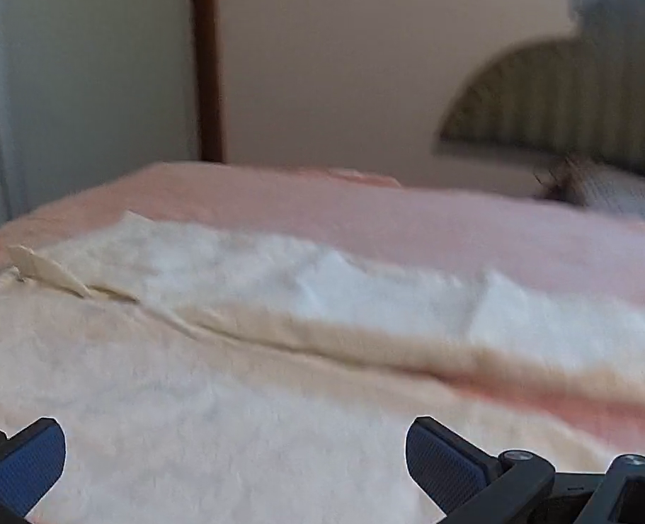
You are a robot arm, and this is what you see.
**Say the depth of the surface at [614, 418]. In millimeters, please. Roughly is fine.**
around 282 millimeters

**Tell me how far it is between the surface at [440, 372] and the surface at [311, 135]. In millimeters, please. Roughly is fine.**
around 1576 millimeters

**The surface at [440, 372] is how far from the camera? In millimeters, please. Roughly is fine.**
around 313 millimeters

